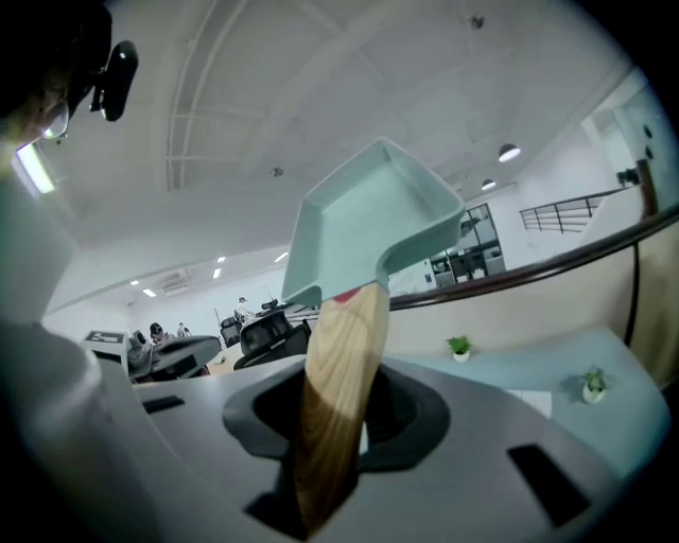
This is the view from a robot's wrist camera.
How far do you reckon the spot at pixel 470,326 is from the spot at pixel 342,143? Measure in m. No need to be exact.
3.32 m.
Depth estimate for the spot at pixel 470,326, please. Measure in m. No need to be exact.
0.50 m.
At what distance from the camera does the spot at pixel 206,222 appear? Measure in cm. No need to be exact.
198 cm.
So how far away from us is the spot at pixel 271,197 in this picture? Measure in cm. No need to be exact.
286 cm.
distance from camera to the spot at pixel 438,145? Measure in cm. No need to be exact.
279 cm.
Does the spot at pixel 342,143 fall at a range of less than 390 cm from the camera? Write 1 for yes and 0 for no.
1
